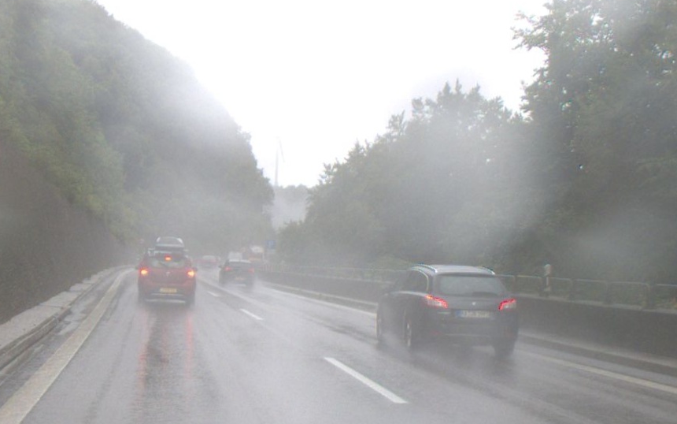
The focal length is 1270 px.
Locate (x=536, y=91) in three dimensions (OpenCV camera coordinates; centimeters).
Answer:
(1137, -660, 7519)

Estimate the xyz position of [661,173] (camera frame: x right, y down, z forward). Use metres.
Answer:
(13.55, -1.51, 55.15)

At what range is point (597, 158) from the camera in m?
60.3

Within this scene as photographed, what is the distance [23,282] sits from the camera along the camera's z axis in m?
28.0

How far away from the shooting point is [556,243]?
48.5 meters

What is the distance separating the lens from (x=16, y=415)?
1154 cm

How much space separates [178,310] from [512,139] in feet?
152

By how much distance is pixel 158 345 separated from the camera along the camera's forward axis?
119 feet

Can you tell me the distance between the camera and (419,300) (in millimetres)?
20242

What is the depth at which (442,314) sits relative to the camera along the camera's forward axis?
20015 millimetres

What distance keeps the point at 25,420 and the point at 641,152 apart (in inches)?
1996

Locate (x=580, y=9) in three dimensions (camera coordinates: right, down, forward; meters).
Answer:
(12.69, -10.20, 68.98)

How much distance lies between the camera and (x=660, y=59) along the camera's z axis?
57.6 m

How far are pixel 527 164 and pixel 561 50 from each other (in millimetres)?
6226

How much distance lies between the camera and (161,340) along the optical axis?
36.3 meters

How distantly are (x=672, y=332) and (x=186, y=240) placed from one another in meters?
18.8

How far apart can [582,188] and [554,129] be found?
10.3 metres

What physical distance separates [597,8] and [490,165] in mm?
13352
